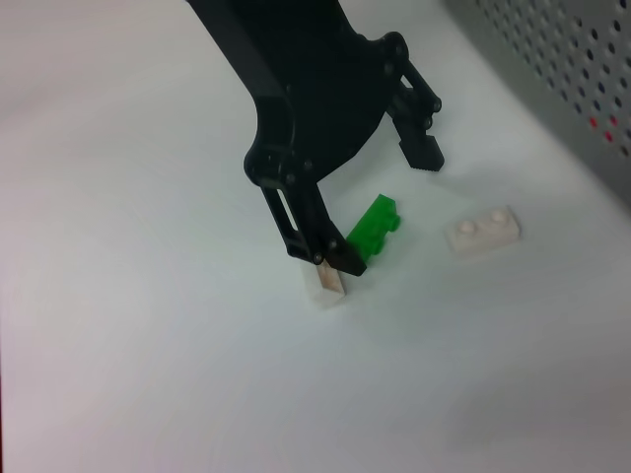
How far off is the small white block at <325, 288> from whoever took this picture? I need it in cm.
29 centimeters or so.
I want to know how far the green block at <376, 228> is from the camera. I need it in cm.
Somewhere near 29 centimeters.
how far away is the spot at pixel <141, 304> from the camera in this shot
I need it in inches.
I'd estimate 12 inches.
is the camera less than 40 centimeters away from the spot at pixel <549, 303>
yes
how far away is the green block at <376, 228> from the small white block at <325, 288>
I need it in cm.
Just about 4 centimeters.
